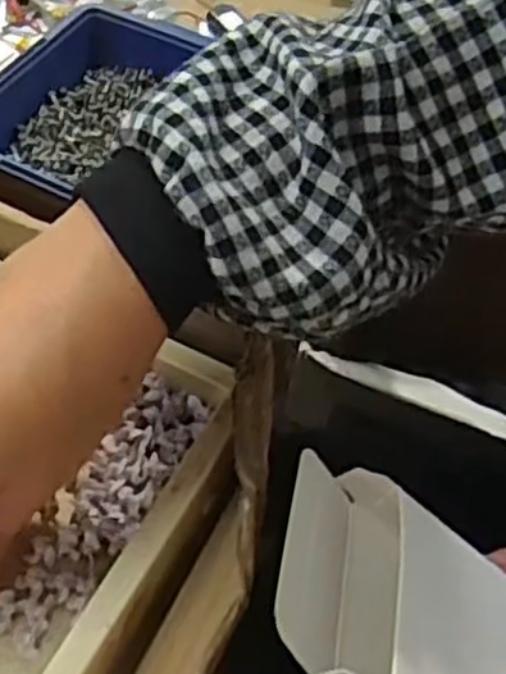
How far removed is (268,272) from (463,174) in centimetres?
7.8

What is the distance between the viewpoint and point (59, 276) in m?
0.250

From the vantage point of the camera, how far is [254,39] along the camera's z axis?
0.281 metres

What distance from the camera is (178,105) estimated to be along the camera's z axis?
9.82 inches

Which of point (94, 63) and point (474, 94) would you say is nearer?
point (474, 94)

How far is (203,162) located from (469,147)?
0.091 meters

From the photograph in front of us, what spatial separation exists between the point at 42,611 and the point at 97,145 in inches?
8.10

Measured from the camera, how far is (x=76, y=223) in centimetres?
25.7

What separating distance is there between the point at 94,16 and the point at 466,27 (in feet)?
0.687

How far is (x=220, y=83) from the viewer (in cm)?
26.3

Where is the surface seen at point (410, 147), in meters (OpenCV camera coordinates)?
(0.046, -0.057, 0.262)

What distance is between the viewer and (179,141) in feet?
0.791

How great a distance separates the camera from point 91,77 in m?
0.412

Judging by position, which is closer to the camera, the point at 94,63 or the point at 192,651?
the point at 192,651

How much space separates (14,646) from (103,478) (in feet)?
0.199

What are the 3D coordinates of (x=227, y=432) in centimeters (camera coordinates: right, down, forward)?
(-1.0, 3.2, 31.3)

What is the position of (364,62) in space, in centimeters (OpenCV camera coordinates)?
(3.2, -8.0, 25.1)

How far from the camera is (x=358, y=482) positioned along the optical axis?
30.6 centimetres

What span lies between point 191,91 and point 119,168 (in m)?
0.033

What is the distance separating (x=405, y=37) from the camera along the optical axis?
0.270 metres
